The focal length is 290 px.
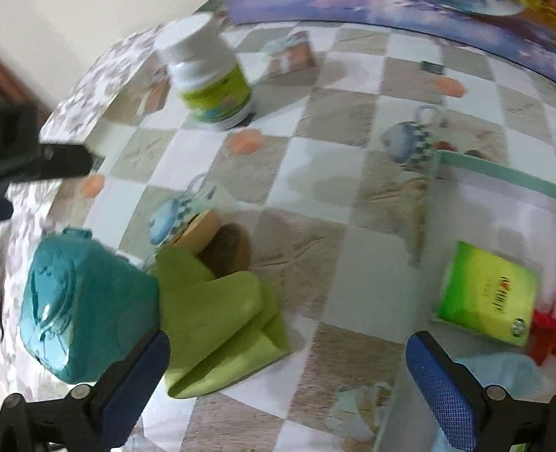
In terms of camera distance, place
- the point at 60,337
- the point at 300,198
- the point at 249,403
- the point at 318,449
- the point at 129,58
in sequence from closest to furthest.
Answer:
the point at 60,337, the point at 318,449, the point at 249,403, the point at 300,198, the point at 129,58

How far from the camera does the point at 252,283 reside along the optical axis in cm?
15.8

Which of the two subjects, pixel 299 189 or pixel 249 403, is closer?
pixel 249 403

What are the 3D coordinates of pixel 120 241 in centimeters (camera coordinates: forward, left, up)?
(22.8, 14.1, -1.1)

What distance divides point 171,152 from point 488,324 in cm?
28.4

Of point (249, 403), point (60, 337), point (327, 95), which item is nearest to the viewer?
point (60, 337)

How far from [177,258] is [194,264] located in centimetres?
1.1

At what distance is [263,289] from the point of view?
0.531ft

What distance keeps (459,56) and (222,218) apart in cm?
30.8

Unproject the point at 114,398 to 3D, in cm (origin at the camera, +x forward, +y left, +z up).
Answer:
(6.0, 4.7, -4.8)

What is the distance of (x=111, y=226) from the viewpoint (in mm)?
236

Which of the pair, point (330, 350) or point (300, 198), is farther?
point (300, 198)

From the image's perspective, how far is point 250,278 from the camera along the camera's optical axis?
0.160 meters

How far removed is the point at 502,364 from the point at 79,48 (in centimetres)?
104.0

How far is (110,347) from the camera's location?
124 mm

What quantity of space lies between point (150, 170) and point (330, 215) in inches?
6.97

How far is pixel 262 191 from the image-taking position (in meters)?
0.212

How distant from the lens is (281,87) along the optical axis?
0.844 ft

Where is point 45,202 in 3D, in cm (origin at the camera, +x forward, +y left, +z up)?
(29.6, 32.3, 4.0)

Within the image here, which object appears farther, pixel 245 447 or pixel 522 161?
pixel 522 161

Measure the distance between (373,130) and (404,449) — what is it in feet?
0.752

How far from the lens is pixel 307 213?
0.643 ft

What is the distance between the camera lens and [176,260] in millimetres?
163
